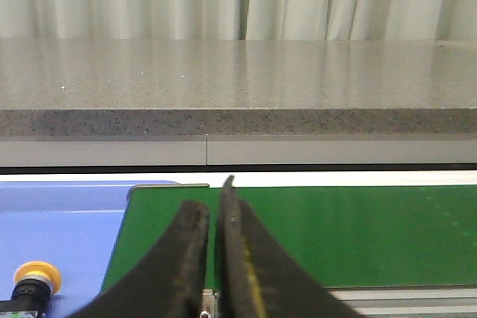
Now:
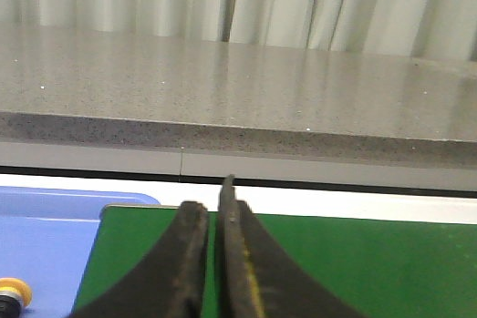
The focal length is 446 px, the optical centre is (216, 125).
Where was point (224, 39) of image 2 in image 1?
[241, 38]
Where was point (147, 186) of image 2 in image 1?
[173, 175]
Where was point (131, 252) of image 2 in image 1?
[162, 227]
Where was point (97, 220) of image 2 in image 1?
[124, 210]
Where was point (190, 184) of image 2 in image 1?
[216, 173]
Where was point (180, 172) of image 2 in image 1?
[205, 162]
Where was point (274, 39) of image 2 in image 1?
[292, 34]
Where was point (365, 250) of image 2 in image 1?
[411, 212]
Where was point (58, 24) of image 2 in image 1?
[76, 36]
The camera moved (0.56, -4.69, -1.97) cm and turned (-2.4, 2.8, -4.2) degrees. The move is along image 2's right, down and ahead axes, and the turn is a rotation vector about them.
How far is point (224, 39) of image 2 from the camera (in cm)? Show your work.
Match in image 1: (241, 38)
Lens distortion: small
With the camera's turn undone = (241, 38) rotated by (2.4, -2.8, 4.2) degrees = (226, 20)
Shift in y = 20 - 39 = -19 px
Pixels from centre = 20 - 125 = -105 px
Depth = (focal length * move down - pixels from centre * move ahead) / shift = (446 * (-4.69) - (-105) * (-1.97)) / (-19) = (-2091.74 - 206.85) / (-19) = -2298.59 / (-19) = 121.0 cm
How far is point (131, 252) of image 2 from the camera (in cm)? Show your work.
Match in image 1: (162, 227)
Lens distortion: small
With the camera's turn undone = (162, 227) rotated by (2.4, -2.8, 4.2) degrees = (134, 203)
Shift in y = 203 - 252 = -49 px
Pixels from centre = 203 - 125 = 78 px
Depth = (focal length * move down - pixels from centre * move ahead) / shift = (446 * (-4.69) - 78 * (-1.97)) / (-49) = (-2091.74 - (-153.66)) / (-49) = -1938.08 / (-49) = 39.6 cm
